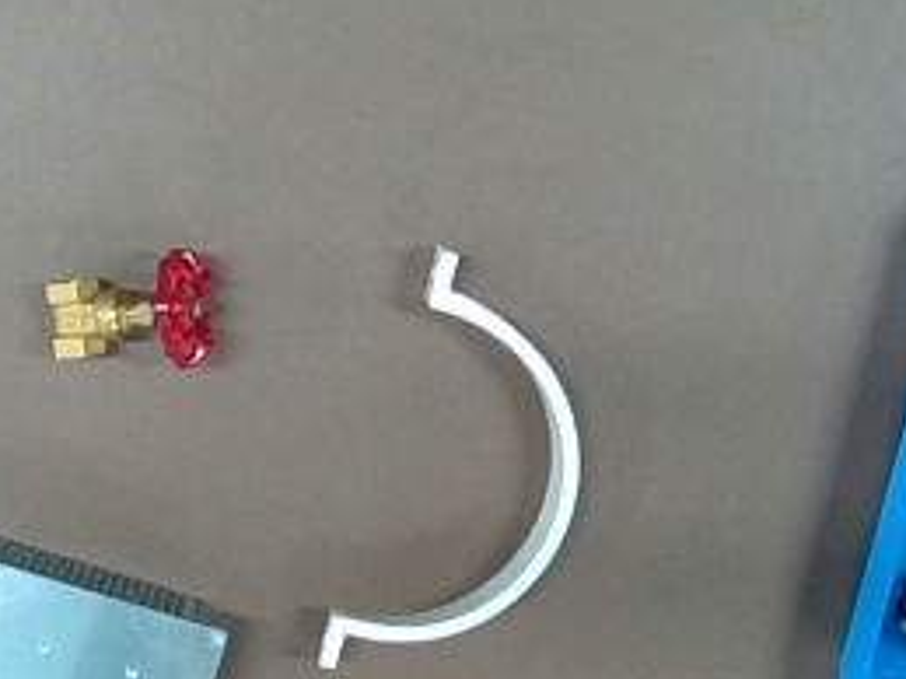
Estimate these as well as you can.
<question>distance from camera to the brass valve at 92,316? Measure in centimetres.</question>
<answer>59.4</answer>
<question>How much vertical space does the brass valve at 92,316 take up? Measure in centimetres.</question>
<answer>4.4</answer>
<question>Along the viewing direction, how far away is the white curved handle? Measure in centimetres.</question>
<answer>61.4</answer>
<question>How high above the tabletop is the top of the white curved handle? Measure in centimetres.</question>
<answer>2.4</answer>
